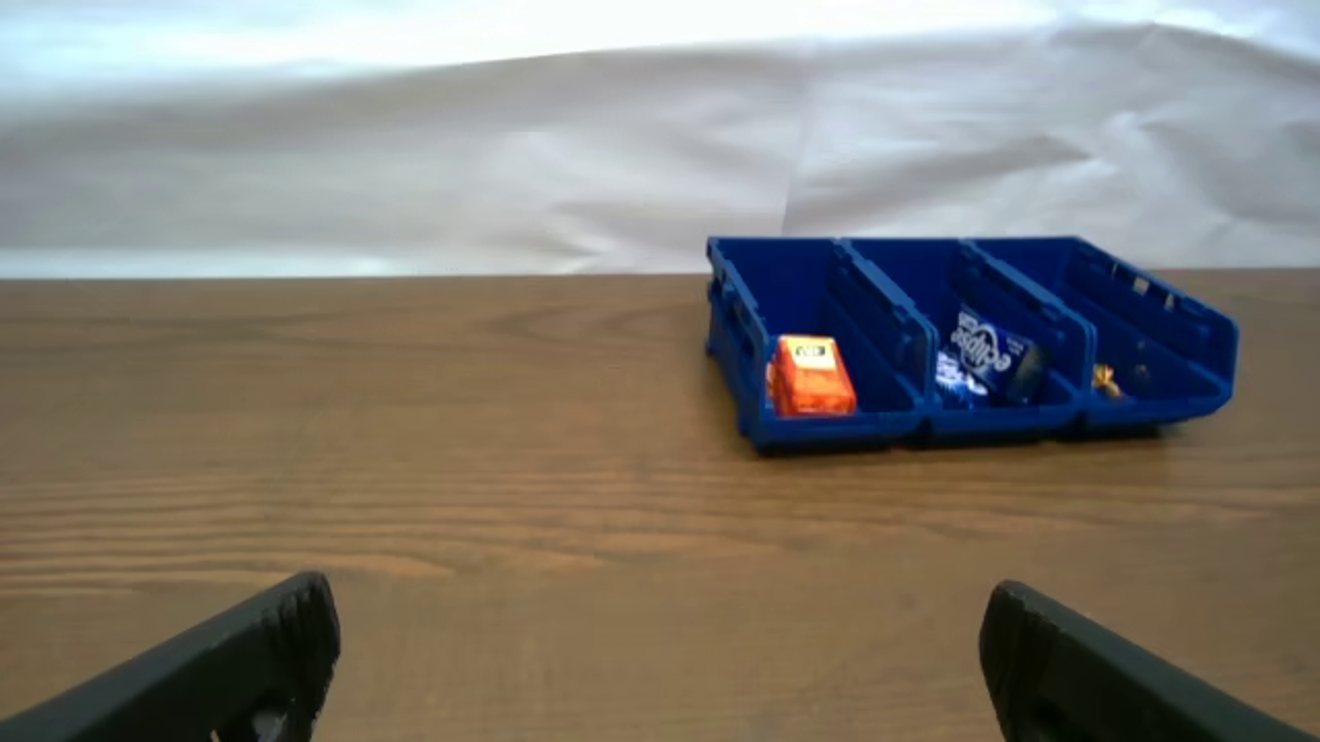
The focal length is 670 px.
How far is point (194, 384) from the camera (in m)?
0.45
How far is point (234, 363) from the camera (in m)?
0.47
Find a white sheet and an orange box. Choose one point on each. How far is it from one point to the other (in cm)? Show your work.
White sheet: pixel (337, 137), depth ≈ 52.8 cm
Orange box: pixel (809, 380), depth ≈ 39.0 cm
Offset across the image ≈ 39.1 cm
Depth offset = 52.8 - 39.0 = 13.8 cm
Total distance = √(offset across the image² + depth offset²) = √(39.1² + 13.8²) = 41.5 cm
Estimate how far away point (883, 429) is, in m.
0.39
